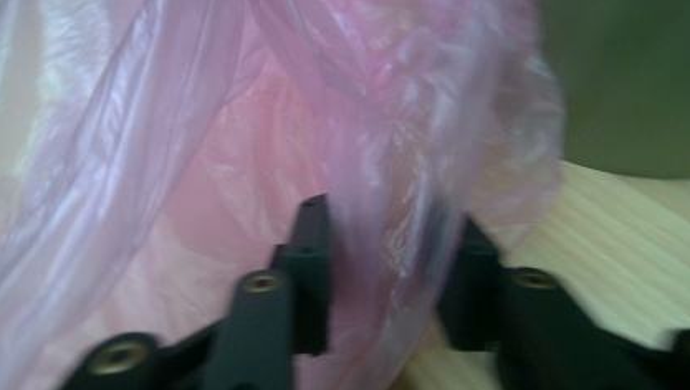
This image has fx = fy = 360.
Which is closest to the camera between the surface at column 687, row 162 and the surface at column 498, row 298?
A: the surface at column 498, row 298
B: the surface at column 687, row 162
A
Which is closest to the camera between the surface at column 354, row 255 and the surface at column 626, row 197?
A: the surface at column 626, row 197
B: the surface at column 354, row 255
B
Which is closest to the camera between the surface at column 498, row 270 and the surface at column 234, row 233?
A: the surface at column 234, row 233
B: the surface at column 498, row 270
B
how far away is the surface at column 626, row 197 from the surface at column 687, row 162
In centimetres, please.
2.2 cm
